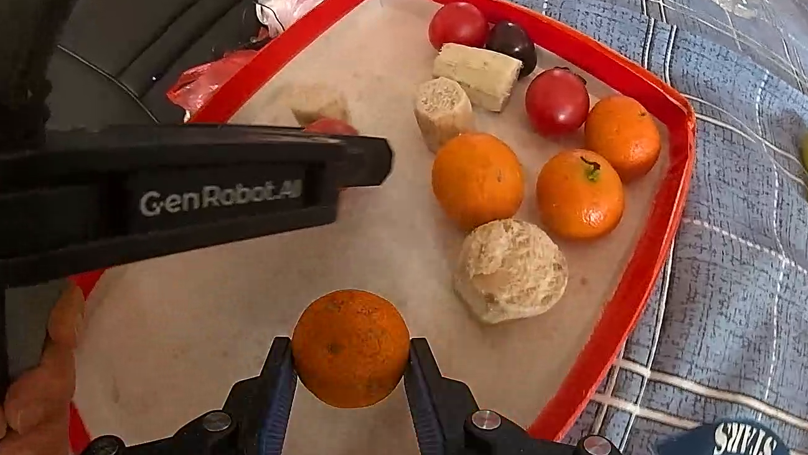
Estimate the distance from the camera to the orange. 10.3 centimetres.
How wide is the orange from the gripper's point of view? 3.4 centimetres.
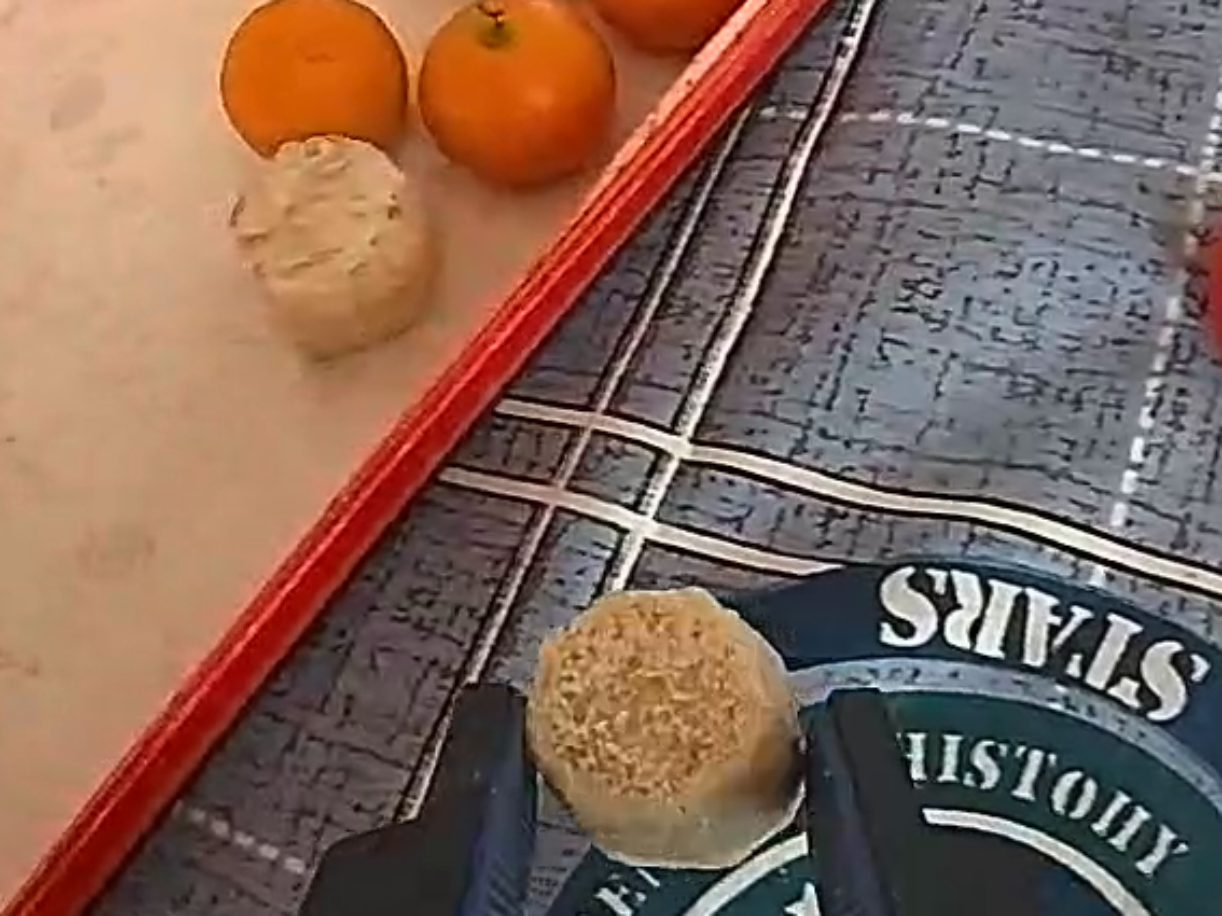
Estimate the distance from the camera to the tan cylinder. 11.3 centimetres.
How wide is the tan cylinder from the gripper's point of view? 2.4 centimetres.
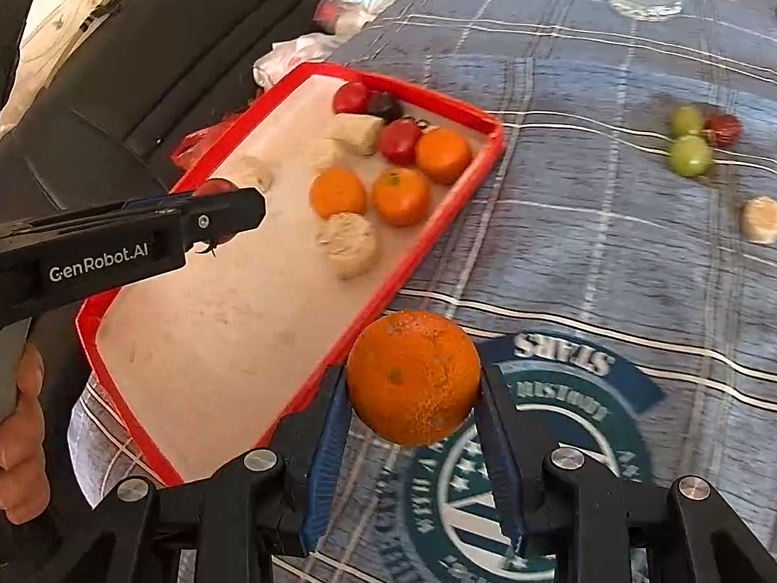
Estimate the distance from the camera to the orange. 10.3 centimetres.
